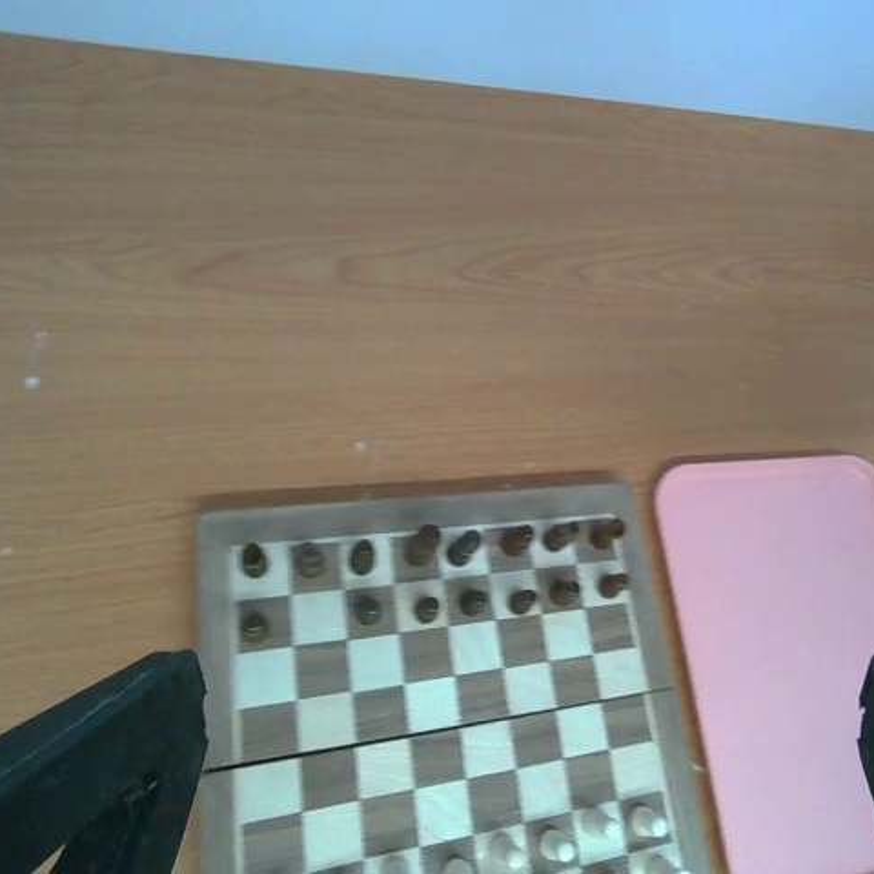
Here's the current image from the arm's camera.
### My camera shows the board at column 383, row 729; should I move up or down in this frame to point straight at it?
down

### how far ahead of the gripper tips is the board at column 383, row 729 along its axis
23 cm

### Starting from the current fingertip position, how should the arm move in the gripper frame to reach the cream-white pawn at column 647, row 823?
right 7 cm, down 32 cm and forward 22 cm

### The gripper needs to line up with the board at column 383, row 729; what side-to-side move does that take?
left 9 cm

